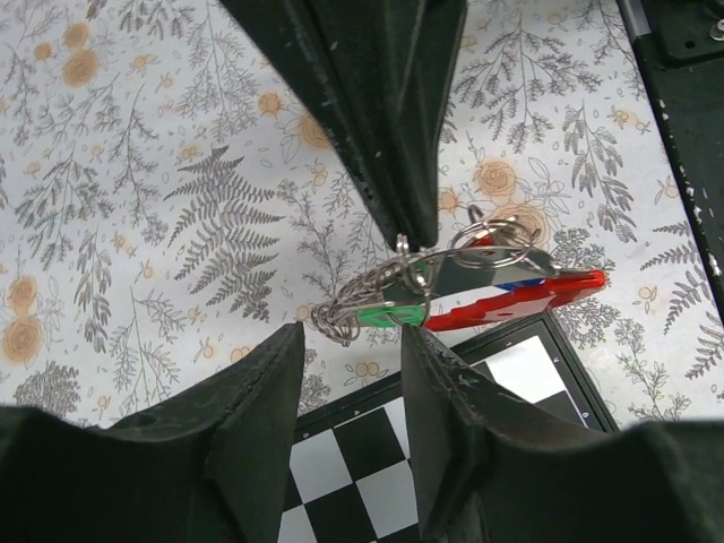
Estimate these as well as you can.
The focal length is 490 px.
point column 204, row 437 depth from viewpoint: 0.06 m
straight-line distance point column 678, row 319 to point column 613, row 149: 0.12 m
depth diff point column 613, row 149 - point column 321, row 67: 0.23 m
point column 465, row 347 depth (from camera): 0.31 m
